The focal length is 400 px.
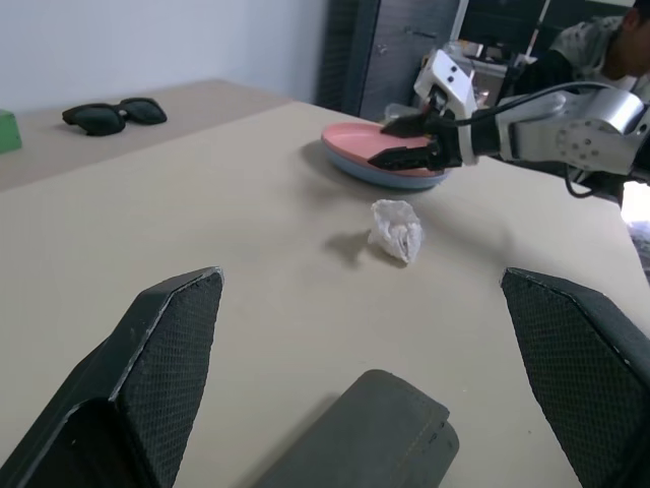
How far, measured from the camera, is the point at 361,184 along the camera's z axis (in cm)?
50.8

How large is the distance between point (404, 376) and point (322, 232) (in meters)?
0.180

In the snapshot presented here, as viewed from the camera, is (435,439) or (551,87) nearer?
(435,439)

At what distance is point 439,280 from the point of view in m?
0.357

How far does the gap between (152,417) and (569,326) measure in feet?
0.247

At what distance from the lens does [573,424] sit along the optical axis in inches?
2.87

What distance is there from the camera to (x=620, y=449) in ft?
0.203

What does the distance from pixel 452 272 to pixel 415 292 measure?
55mm

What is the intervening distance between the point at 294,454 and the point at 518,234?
1.264 ft

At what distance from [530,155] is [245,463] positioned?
0.370 metres

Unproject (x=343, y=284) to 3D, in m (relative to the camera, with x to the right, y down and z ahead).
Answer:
(0.014, 0.032, 0.333)

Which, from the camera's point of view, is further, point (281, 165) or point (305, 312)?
point (281, 165)

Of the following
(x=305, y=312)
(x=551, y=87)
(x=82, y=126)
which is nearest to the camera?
(x=305, y=312)

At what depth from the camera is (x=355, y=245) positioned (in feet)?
1.263

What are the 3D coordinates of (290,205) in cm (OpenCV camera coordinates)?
(-3.8, -4.3, 43.3)

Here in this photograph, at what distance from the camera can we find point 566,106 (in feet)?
1.206

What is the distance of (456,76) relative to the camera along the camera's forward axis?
1.381ft

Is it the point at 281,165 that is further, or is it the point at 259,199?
the point at 281,165

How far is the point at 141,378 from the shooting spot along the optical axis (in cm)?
6.2

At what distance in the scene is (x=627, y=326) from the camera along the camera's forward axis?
2.67 inches

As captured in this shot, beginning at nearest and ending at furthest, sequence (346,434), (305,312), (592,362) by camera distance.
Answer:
(592,362) < (346,434) < (305,312)

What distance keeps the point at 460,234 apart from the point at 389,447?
30.4 centimetres

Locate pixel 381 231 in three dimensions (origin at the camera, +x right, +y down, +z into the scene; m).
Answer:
(0.050, -0.013, 0.366)
